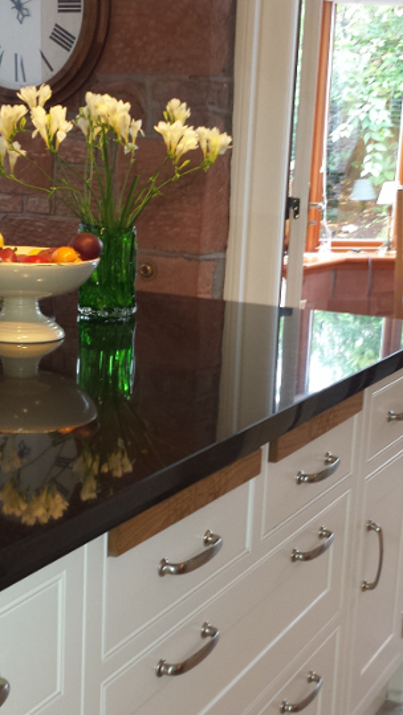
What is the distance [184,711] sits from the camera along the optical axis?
1.28 m

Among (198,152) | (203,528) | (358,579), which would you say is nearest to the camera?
(203,528)

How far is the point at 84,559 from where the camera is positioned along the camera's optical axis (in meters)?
1.01

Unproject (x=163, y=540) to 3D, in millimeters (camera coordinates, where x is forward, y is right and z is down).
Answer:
(1172, -43, 210)

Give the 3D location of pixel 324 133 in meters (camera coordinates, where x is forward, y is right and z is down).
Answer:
(6.22, 0.73, -1.33)

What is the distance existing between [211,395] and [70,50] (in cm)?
186

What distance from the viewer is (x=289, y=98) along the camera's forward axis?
3.05 meters

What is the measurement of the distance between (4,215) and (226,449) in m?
2.15

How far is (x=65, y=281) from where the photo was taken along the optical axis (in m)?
1.58

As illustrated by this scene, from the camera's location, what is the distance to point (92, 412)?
1343mm

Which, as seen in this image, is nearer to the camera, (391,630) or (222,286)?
(391,630)

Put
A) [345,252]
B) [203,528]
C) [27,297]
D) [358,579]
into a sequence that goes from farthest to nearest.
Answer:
[345,252] > [358,579] > [27,297] > [203,528]

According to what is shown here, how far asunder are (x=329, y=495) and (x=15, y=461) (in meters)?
0.74

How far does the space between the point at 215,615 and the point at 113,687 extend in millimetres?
255

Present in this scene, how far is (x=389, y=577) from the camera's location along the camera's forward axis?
2.10 metres

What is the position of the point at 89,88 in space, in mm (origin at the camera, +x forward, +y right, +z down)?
(3057, -326, -783)

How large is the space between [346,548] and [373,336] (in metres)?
0.44

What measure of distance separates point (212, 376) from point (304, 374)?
0.50ft

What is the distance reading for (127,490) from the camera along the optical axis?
103cm

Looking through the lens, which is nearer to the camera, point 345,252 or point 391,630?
point 391,630

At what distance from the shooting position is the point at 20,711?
938 millimetres

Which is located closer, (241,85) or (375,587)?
(375,587)

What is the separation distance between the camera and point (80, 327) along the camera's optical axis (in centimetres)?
197
